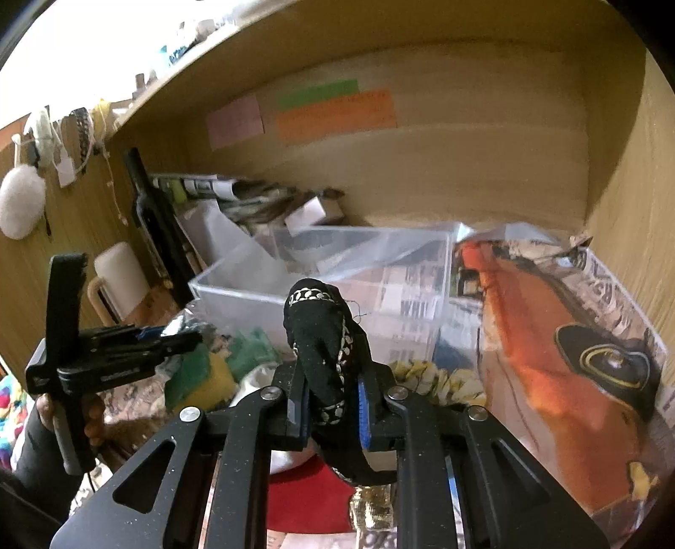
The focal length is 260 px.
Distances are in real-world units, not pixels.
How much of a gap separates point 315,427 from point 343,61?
1.442 feet

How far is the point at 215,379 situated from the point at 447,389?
17.0cm

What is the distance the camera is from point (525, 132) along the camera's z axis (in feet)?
0.848

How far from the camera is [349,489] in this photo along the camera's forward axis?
0.126m

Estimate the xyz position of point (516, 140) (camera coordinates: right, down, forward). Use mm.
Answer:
(257, -192, 271)

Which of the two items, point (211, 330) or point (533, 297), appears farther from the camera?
point (533, 297)

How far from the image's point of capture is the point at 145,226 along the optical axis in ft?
1.037

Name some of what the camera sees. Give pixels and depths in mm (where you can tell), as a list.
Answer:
- clear bin (439,296)
- white mug (119,279): 323 mm
- red cloth (304,503): 119 mm
- yellow-patterned scrunchie (426,376): 167 mm

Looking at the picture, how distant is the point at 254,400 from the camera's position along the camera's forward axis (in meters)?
0.071

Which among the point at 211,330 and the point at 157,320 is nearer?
the point at 211,330

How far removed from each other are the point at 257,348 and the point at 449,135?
36.6cm

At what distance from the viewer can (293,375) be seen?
0.291 ft

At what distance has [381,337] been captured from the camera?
10.04 inches

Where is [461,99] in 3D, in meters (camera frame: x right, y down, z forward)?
(0.175, -0.246, 0.276)

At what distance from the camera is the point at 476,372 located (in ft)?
0.630

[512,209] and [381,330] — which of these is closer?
[381,330]

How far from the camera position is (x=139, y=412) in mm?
187

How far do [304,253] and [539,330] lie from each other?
332mm
